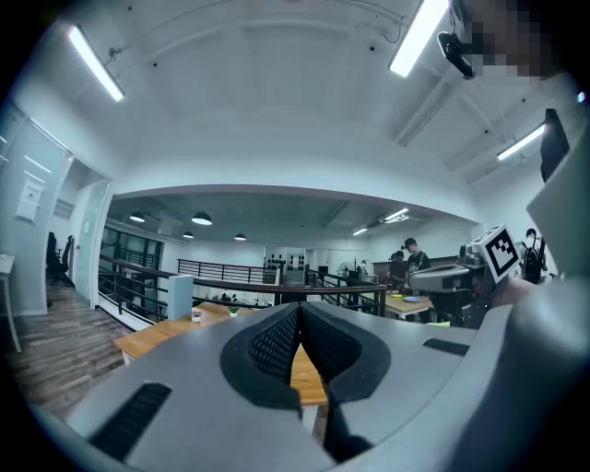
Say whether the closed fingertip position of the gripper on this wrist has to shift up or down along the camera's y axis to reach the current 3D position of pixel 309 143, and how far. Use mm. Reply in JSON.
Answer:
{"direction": "up", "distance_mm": 1347}

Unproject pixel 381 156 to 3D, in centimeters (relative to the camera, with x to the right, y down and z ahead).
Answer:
(134.5, -124.9, 184.0)

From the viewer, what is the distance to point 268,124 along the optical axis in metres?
1.793

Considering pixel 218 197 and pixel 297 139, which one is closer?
pixel 297 139

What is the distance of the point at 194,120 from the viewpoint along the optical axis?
5.795 feet

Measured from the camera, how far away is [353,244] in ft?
22.671

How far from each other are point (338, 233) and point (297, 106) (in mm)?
5982

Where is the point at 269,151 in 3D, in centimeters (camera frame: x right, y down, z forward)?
(-35.4, -111.3, 168.4)

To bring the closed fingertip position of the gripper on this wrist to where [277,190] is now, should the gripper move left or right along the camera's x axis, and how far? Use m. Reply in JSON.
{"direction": "left", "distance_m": 0.248}

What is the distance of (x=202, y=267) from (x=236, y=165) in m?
7.128

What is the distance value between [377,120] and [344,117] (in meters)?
0.654

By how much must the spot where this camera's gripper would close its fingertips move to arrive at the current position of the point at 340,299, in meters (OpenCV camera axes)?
(1.061, 1.497, 2.995)

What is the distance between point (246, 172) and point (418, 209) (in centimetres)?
266.4

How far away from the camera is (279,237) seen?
6939 mm

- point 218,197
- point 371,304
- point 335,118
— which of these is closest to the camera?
point 371,304

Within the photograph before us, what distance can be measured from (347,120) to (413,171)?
4.764 feet

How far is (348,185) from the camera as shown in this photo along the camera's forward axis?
5.469 ft

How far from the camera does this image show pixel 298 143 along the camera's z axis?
5.721 ft

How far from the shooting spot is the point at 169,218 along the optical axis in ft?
14.631

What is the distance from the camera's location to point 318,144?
1768 mm

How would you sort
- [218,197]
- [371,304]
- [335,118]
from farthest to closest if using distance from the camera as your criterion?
[218,197]
[335,118]
[371,304]

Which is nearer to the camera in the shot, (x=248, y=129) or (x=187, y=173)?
(x=187, y=173)

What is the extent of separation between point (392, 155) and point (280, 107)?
2.060 meters

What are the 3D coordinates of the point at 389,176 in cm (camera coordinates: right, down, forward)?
(139.3, -87.5, 177.2)

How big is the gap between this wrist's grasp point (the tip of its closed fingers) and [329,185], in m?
1.716

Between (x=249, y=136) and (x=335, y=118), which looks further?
(x=335, y=118)

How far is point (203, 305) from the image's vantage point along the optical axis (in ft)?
3.691
